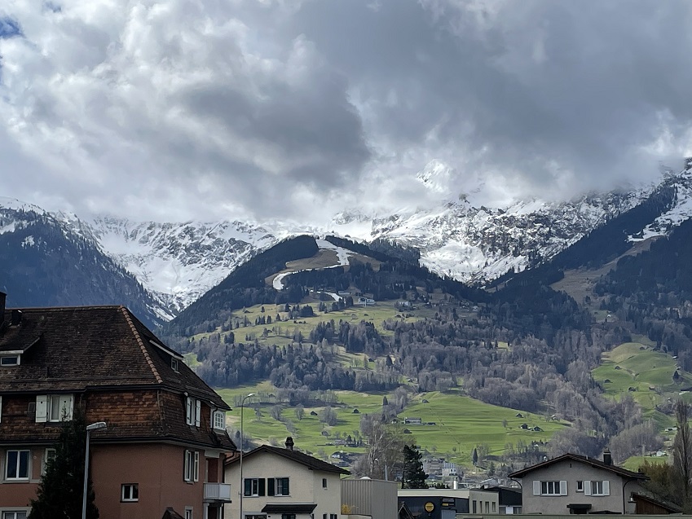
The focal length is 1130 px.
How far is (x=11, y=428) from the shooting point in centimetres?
6593

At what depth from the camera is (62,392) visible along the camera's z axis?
6581cm

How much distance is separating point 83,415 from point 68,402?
3.39 meters

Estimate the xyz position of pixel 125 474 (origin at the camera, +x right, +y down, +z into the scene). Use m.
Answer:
(-12.64, 12.32, 64.62)

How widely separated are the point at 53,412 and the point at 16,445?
277 centimetres

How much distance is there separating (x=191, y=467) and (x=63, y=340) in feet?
36.6

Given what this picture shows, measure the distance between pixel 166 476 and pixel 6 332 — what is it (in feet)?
48.1

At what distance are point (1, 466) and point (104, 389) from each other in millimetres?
7655

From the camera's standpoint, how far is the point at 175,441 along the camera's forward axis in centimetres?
6518

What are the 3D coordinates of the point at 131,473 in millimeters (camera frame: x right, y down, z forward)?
(-12258, 12257, 64558)

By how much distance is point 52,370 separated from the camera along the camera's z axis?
67.7 metres

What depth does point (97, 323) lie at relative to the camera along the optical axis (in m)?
71.5

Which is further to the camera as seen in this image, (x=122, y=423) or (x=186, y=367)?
(x=186, y=367)

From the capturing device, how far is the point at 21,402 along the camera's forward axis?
2620 inches

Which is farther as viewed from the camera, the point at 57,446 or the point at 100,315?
the point at 100,315

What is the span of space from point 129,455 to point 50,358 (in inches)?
334

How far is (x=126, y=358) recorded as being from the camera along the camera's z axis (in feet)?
223

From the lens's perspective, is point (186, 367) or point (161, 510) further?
point (186, 367)

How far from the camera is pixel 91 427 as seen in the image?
5518cm

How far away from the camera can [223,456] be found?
7850 cm

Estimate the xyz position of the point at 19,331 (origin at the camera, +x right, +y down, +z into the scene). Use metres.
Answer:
(-20.47, 4.50, 70.87)
